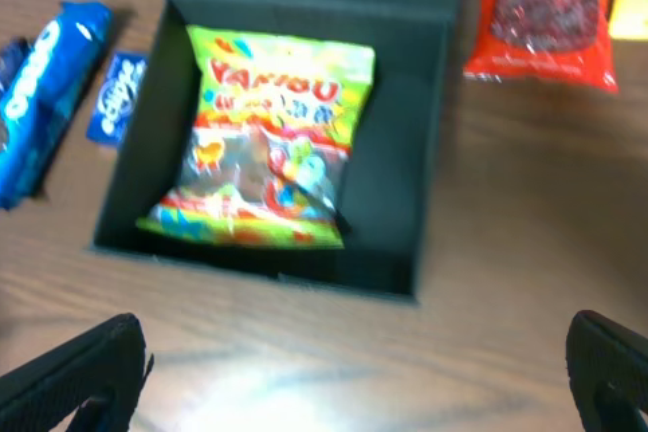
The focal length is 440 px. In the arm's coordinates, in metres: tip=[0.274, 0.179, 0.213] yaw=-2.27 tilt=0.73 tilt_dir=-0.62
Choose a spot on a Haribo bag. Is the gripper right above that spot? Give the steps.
Haribo bag: at (286, 83)
Where the gripper would land: (374, 331)
Offset right in the picture ≈ -0.062 m
Offset up in the picture ≈ 0.176 m
Picture right, in the arm's axes = (cos(yaw), sin(yaw)) = (cos(-2.27), sin(-2.27)) = (-0.644, -0.765)
Picture up, in the arm's axes = (-sin(yaw), cos(yaw)) = (0.765, -0.644)
Move = offset right × picture right + offset up × picture up = -0.062 × (-0.644, -0.765) + 0.176 × (0.765, -0.644) = (0.175, -0.066) m
New position = tip + move = (0.274, 0.179) + (0.175, -0.066) = (0.449, 0.113) m
Distance to move = √(0.175² + (-0.066)²) = 0.187 m
Lined up (within 0.02 m)? 0.187 ≥ 0.02, so no
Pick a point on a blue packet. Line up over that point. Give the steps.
Blue packet: at (118, 91)
Where the gripper would land: (374, 331)
Offset right in the picture ≈ -0.201 m
Offset up in the picture ≈ 0.181 m
Picture right, in the arm's axes = (cos(yaw), sin(yaw)) = (cos(-2.27), sin(-2.27)) = (-0.644, -0.765)
Picture up, in the arm's axes = (-sin(yaw), cos(yaw)) = (0.765, -0.644)
Move = offset right × picture right + offset up × picture up = -0.201 × (-0.644, -0.765) + 0.181 × (0.765, -0.644) = (0.268, 0.037) m
New position = tip + move = (0.274, 0.179) + (0.268, 0.037) = (0.542, 0.216) m
Distance to move = √(0.268² + 0.037²) = 0.271 m
Lined up before the move (within 0.02 m)? 0.271 ≥ 0.02, so no
